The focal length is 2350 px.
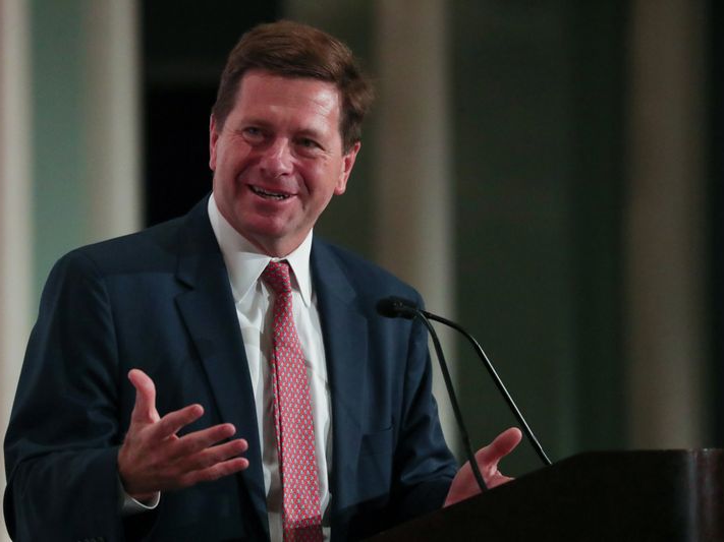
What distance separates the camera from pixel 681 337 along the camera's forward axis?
10.6 m

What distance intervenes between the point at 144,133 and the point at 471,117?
6.17ft

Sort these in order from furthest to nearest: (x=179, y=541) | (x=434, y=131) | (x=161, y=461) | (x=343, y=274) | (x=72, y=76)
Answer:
(x=434, y=131) > (x=72, y=76) > (x=343, y=274) > (x=179, y=541) > (x=161, y=461)

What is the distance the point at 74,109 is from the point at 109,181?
0.87ft

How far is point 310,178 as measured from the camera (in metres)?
4.14

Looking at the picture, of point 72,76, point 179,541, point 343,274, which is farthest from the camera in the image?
point 72,76

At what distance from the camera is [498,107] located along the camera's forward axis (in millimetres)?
11121

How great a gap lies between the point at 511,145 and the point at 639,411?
55.8 inches

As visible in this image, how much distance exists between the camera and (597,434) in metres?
11.1

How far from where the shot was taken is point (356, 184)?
10352 millimetres

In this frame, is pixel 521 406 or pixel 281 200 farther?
pixel 521 406

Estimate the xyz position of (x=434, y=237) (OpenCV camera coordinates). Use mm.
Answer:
(299, -139, 9736)

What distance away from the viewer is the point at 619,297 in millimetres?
11211

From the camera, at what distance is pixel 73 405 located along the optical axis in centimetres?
355

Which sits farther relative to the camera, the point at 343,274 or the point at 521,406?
the point at 521,406

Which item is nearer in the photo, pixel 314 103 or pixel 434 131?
pixel 314 103

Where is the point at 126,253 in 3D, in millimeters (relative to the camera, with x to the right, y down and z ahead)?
(-394, -29, 3937)

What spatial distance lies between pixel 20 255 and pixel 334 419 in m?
3.45

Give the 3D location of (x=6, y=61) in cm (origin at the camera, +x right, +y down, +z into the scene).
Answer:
(-109, -64, 722)

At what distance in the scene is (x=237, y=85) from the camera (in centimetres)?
417

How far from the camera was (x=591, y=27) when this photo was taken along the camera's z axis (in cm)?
1137

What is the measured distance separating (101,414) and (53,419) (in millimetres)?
74

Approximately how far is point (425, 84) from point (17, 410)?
624 cm
